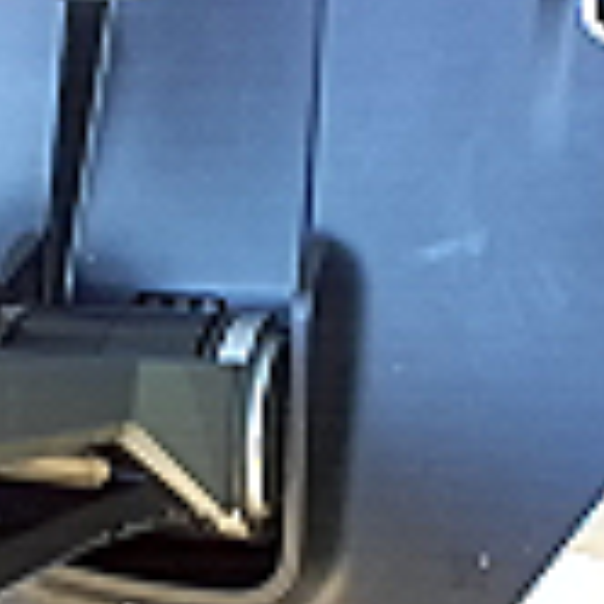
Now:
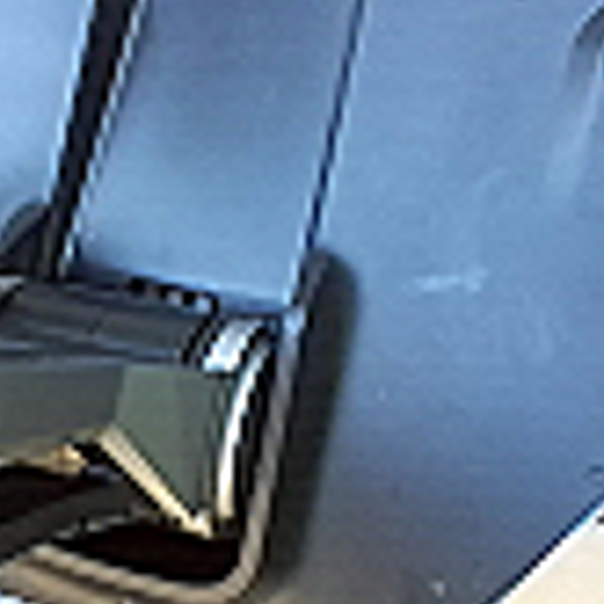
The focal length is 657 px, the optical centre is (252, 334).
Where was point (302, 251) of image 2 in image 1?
[298, 238]
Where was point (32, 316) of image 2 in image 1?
[40, 340]
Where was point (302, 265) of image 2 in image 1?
[300, 252]
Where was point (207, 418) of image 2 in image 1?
[227, 412]
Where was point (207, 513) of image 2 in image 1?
[241, 512]
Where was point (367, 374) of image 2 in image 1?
[381, 353]
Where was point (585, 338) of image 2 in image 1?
[596, 283]
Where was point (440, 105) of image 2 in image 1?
[414, 78]
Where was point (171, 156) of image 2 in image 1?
[158, 170]
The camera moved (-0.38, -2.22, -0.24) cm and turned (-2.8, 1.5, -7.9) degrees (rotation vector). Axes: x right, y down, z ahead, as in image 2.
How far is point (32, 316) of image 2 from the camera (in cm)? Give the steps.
Match in image 1: (40, 340)
Lens distortion: small
With the camera's turn undone = (40, 340) rotated by (2.8, -1.5, 7.9) degrees = (24, 277)
Disparity in y = 277 - 316 = -39 px
Pixels from centre = 277 - 334 = -57 px
Depth = (focal length · move down - pixels from centre · move ahead) / disparity = (657 · (-2.22) - (-57) · (-0.24)) / (-39) = (-1458.54 - 13.68) / (-39) = -1472.22 / (-39) = 37.7 cm
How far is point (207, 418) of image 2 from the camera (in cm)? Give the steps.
Match in image 1: (227, 412)
Lens distortion: small
With the camera's turn undone = (227, 412) rotated by (2.8, -1.5, 7.9) degrees = (202, 374)
Disparity in y = 374 - 418 = -44 px
Pixels from centre = 374 - 334 = 40 px
Depth = (focal length · move down - pixels from centre · move ahead) / disparity = (657 · (-2.22) - 40 · (-0.24)) / (-44) = (-1458.54 - (-9.6)) / (-44) = -1448.94 / (-44) = 32.9 cm
